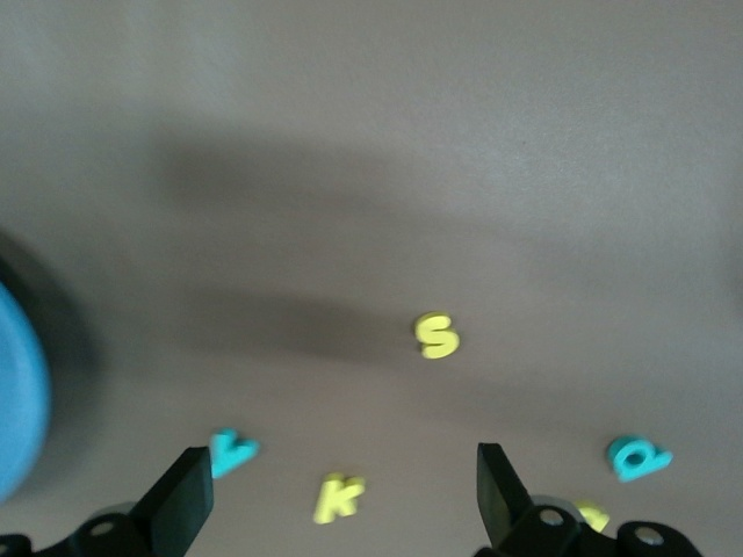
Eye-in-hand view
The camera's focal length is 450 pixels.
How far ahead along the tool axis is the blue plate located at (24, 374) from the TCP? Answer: 8.9 cm or so.
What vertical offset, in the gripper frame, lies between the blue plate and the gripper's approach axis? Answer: That's 0.3 cm up, gripper frame.
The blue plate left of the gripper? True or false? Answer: true
